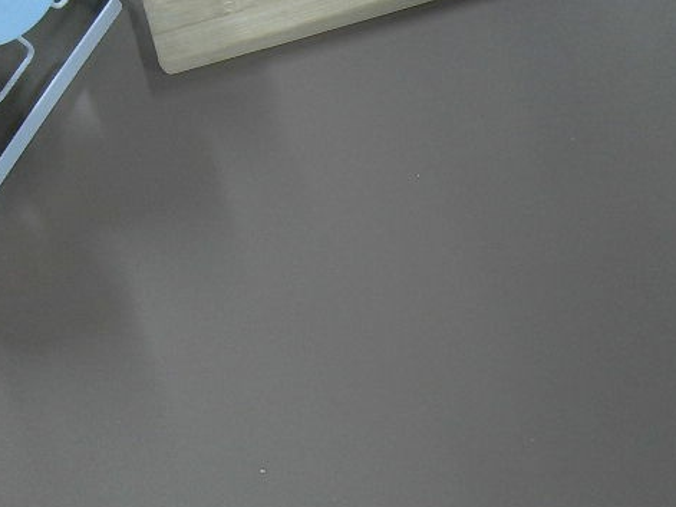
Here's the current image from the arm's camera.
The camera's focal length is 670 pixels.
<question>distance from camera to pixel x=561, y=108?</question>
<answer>about 41.2 cm</answer>
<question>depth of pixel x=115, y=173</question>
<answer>about 42.5 cm</answer>
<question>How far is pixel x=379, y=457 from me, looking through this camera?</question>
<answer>about 39.2 cm</answer>
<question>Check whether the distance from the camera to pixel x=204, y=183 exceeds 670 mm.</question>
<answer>no</answer>
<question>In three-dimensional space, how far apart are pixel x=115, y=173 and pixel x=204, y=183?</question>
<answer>about 5.6 cm</answer>
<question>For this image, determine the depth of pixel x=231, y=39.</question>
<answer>about 41.4 cm</answer>
